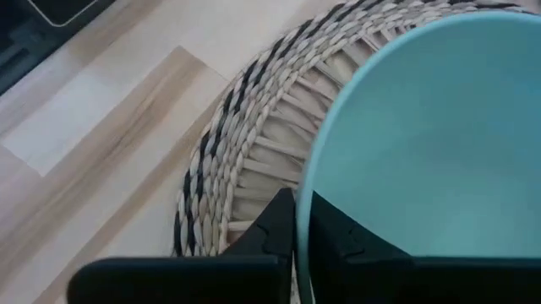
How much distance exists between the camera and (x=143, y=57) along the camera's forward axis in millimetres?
156

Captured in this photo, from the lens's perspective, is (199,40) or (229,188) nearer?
(229,188)

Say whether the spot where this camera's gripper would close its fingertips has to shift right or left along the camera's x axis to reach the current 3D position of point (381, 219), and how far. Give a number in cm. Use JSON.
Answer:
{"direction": "right", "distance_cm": 4.1}

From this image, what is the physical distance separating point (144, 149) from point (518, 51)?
0.176 metres

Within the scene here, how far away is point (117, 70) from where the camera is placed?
6.01 inches

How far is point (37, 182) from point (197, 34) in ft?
0.381

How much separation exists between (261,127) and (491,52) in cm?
10.8

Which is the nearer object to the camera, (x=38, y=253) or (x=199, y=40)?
(x=38, y=253)

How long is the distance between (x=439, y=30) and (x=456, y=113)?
4.6cm

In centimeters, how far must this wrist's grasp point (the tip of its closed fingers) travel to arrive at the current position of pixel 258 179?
3.9

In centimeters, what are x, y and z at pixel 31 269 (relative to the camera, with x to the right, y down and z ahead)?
(-11.1, 5.4, 12.4)

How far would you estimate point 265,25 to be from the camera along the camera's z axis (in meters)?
0.171

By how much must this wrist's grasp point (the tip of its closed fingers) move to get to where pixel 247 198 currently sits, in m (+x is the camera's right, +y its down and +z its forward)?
(-0.024, 0.005, 0.032)

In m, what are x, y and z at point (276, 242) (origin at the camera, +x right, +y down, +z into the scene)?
(0.001, 0.021, 0.063)

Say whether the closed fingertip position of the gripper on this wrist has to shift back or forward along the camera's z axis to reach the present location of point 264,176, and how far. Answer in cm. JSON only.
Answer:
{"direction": "forward", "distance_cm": 3.5}

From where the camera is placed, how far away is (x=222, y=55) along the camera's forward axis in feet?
0.532

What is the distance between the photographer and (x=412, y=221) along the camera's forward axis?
0.439 ft

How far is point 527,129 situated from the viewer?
0.128 metres

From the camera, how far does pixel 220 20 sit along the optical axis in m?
0.168

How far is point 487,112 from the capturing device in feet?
0.420

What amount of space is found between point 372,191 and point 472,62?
0.226 ft

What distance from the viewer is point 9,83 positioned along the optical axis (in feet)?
0.471

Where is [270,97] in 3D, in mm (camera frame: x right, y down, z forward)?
(-1, -31, 155)

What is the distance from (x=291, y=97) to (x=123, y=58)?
0.098 metres
